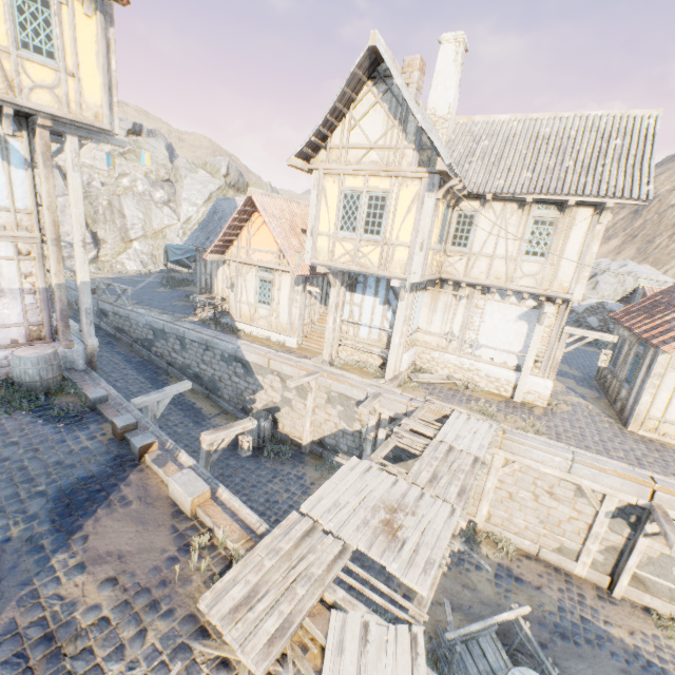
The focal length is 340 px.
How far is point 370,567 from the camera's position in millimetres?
9000

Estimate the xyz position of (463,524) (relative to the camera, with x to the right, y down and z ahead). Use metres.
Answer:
(2.37, 3.53, 6.36)

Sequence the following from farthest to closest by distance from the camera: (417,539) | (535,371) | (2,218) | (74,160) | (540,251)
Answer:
(535,371) > (540,251) > (74,160) > (2,218) > (417,539)

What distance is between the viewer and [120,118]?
160 feet

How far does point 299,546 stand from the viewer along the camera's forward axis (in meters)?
5.32

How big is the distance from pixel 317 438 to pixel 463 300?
784 cm

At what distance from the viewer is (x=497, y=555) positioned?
973 centimetres

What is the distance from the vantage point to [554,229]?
35.8 feet

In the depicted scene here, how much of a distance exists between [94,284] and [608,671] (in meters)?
28.7

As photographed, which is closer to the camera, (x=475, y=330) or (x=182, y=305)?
(x=475, y=330)

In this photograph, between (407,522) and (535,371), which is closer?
(407,522)

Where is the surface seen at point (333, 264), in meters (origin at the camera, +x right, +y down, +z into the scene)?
(-0.12, -2.47, 11.35)

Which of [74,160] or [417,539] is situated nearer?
[417,539]

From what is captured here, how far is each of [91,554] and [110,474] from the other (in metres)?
1.84

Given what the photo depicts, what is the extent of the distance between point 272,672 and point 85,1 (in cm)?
1372

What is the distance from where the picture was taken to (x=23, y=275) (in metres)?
9.09

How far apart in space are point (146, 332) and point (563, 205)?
18.5 meters

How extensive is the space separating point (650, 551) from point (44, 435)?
15.0 m

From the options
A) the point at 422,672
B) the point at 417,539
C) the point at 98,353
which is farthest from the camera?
the point at 98,353

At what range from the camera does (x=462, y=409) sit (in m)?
10.8

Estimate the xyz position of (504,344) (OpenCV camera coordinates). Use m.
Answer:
(6.34, 0.26, 12.80)

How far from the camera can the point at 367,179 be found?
10.3 m

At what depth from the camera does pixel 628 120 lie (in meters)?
10.9
